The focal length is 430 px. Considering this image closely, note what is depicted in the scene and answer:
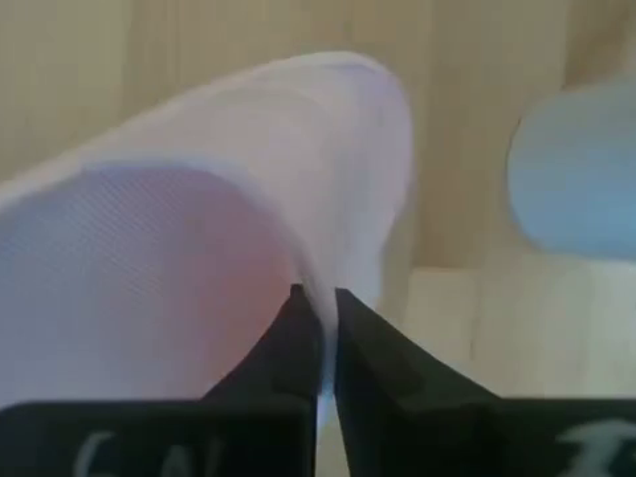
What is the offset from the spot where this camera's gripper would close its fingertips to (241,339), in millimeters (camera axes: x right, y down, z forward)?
(-29, 17, 36)

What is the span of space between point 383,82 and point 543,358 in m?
0.183

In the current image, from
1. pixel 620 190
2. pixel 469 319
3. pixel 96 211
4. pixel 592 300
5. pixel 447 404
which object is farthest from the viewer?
pixel 592 300

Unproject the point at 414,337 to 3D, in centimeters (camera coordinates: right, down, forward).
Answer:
(4.8, 5.0, 22.1)

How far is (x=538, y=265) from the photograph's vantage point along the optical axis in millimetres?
254

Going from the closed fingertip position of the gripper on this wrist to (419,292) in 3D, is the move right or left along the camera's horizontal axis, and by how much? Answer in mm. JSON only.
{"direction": "right", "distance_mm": 48}

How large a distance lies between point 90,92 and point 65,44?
0.019 meters

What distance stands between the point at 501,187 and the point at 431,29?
0.090m

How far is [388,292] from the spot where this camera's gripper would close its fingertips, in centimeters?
10.9

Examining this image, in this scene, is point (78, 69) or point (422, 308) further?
point (422, 308)

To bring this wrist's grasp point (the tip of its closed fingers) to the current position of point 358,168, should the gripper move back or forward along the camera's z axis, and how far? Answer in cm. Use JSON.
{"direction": "forward", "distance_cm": 6.4}

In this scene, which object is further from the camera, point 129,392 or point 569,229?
point 569,229

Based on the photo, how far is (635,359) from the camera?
11.60 inches

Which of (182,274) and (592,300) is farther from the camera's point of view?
(592,300)

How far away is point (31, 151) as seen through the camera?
0.148 metres

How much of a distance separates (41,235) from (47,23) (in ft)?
0.255

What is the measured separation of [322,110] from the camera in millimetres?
165

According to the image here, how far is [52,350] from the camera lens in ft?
0.482

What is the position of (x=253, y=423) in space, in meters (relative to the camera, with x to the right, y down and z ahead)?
(-0.005, 0.015, 0.034)

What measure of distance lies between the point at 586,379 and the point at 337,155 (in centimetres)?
22.8

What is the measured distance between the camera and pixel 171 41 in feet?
0.546

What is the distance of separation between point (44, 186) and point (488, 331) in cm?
22.1

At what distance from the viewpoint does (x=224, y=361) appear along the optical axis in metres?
0.148

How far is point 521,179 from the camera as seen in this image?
241mm

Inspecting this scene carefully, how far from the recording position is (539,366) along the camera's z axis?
25.8 centimetres

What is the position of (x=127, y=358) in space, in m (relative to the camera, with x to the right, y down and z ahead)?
(-0.069, 0.044, 0.152)

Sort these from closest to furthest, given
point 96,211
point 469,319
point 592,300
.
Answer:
point 96,211 → point 469,319 → point 592,300
